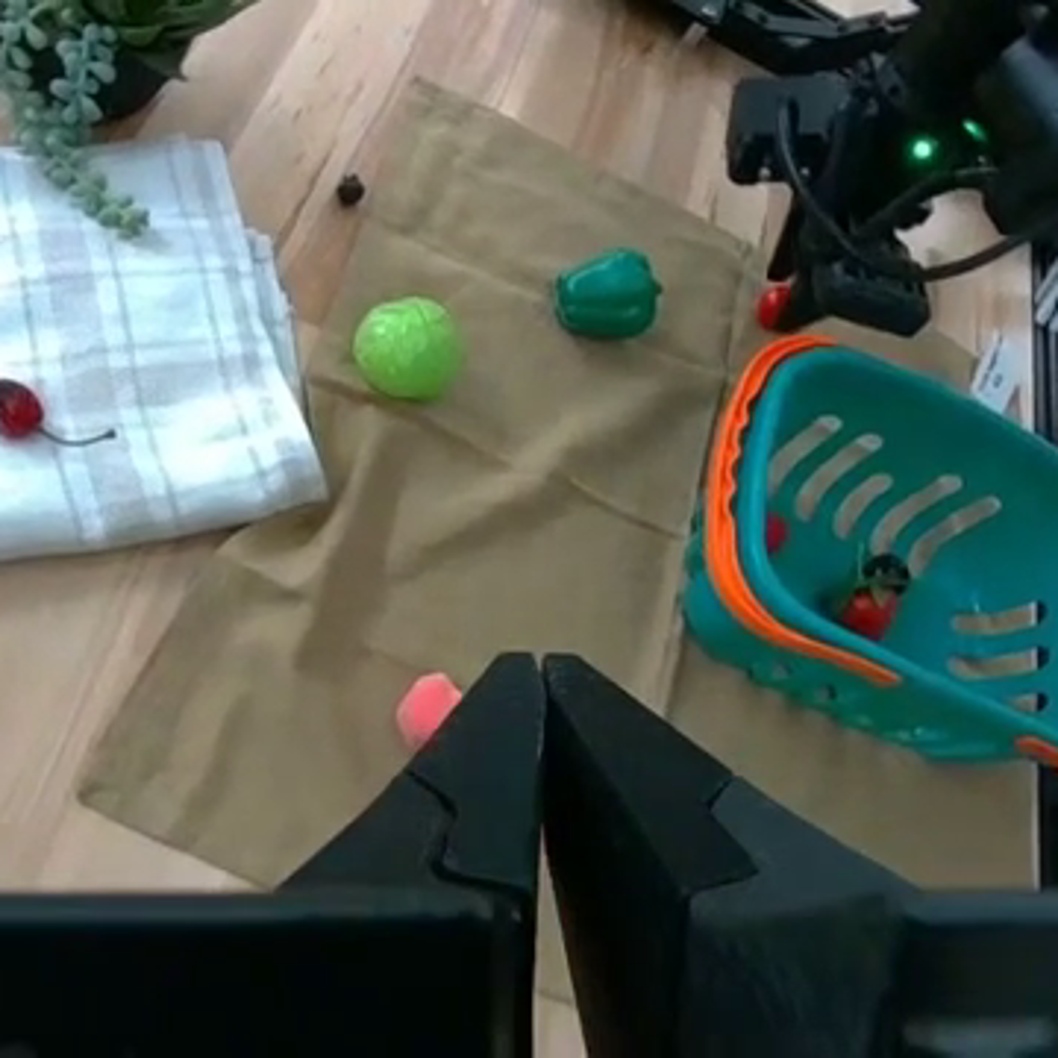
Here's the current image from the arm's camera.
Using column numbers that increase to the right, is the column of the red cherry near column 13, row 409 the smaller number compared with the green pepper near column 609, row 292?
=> yes
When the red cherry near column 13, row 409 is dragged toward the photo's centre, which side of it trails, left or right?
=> left
